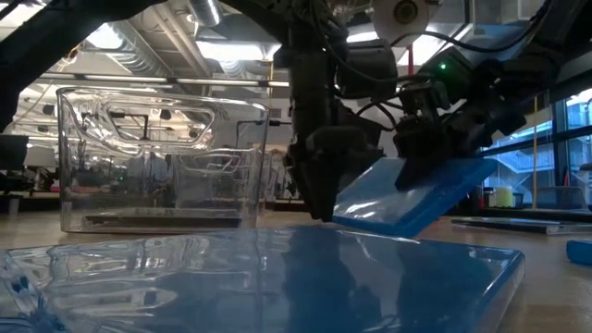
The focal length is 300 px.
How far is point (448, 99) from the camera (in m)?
0.335
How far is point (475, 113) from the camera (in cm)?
37.9
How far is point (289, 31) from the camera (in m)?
0.378
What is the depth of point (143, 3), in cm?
42.1
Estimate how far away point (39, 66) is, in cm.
39.1
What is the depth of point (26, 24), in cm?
37.0
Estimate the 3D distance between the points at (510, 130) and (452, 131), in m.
0.134
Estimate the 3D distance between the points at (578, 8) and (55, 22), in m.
0.663
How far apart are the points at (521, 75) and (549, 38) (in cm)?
7.3
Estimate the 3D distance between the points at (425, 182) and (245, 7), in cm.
31.8
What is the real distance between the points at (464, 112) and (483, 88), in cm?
6.7
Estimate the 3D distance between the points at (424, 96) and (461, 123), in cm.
6.4
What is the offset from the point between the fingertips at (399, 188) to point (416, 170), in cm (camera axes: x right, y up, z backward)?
1.7, 2.1, 0.8
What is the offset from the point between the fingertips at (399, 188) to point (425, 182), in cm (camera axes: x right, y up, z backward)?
3.0, 0.7, 0.2
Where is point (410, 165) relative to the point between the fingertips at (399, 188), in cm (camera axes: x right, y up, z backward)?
1.5, 2.7, -0.4
